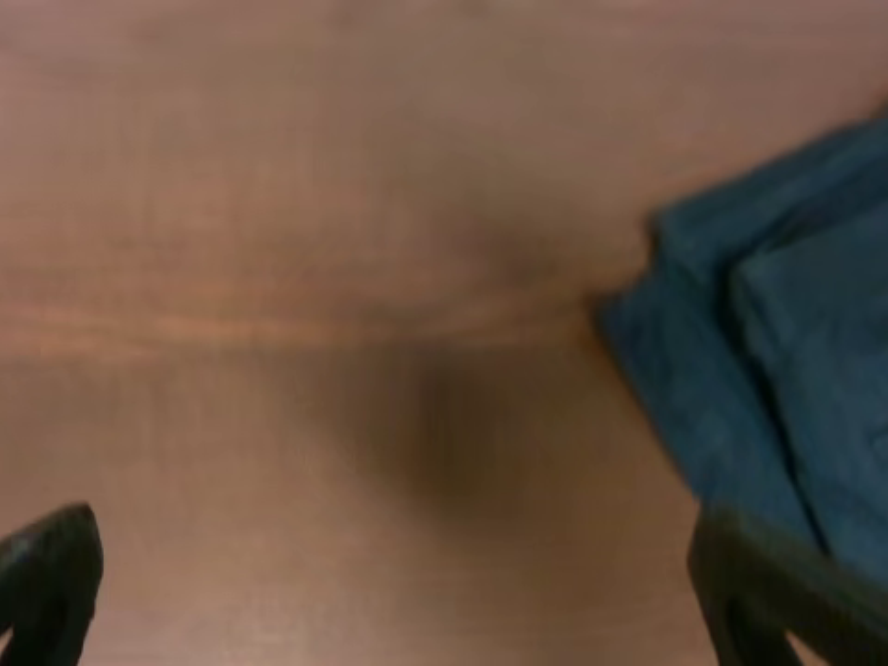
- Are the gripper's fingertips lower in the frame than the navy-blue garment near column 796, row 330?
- Yes
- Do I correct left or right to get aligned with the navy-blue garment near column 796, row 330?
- Right
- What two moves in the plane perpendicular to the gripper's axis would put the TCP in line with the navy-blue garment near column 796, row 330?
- 19.5 cm right and 4.8 cm down
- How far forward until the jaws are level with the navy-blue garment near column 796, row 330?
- 19.1 cm
